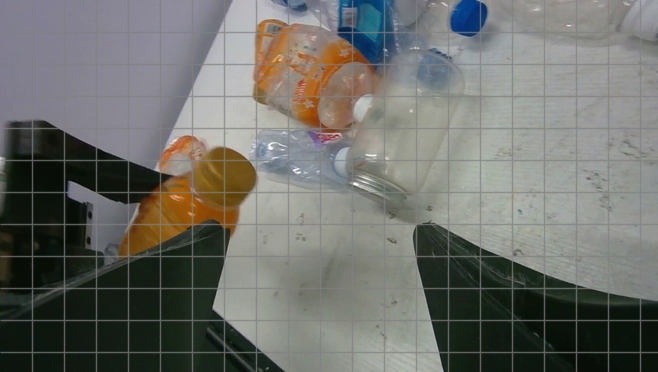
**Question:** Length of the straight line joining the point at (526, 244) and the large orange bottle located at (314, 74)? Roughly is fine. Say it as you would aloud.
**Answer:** ten inches

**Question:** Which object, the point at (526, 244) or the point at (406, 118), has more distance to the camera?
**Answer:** the point at (406, 118)

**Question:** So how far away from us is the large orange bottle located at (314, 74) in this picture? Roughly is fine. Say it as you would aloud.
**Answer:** fourteen inches

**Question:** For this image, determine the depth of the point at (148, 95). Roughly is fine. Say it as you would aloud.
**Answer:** twenty-eight inches

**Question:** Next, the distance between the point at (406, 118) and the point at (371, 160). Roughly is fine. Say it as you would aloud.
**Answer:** two inches

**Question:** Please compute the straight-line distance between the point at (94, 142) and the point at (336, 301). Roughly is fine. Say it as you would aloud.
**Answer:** twenty-four inches

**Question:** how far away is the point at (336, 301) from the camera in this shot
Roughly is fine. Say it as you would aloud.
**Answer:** thirteen inches

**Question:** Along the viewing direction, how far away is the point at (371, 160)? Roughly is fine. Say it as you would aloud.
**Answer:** eleven inches

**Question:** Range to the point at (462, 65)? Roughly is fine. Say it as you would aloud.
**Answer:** thirteen inches

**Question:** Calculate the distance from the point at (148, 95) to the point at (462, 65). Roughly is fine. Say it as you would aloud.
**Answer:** twenty-six inches

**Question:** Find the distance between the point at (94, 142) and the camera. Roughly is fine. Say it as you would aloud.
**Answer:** twenty-six inches

